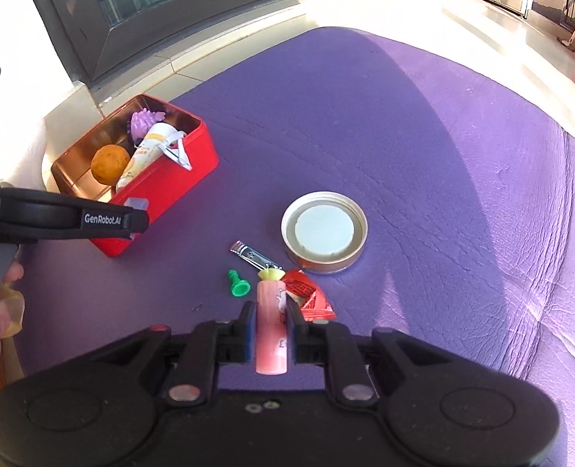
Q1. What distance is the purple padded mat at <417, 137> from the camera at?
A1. 13.7 in

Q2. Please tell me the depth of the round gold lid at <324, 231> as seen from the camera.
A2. 10.3 in

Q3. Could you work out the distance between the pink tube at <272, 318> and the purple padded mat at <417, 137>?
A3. 12.8 in

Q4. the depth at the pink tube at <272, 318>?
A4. 5.3 in

